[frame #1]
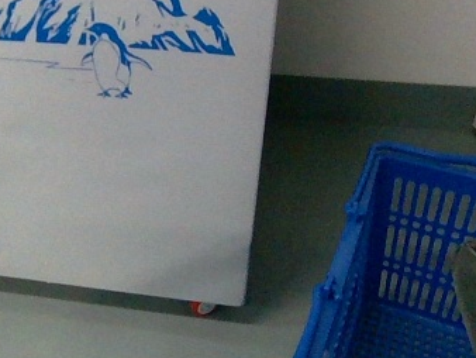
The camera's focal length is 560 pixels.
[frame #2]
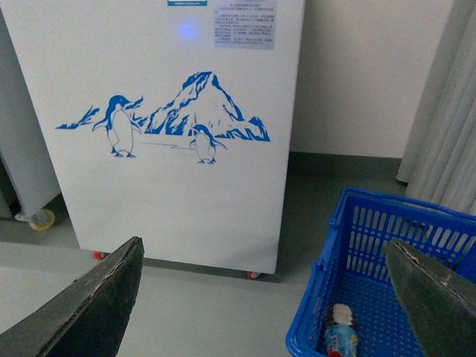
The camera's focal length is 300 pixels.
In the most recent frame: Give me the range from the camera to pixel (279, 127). 20.9 inches
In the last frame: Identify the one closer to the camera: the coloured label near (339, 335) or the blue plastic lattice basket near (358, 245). the coloured label
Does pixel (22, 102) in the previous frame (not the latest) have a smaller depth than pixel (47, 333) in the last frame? no
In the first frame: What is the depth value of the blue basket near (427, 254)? 29.4 inches
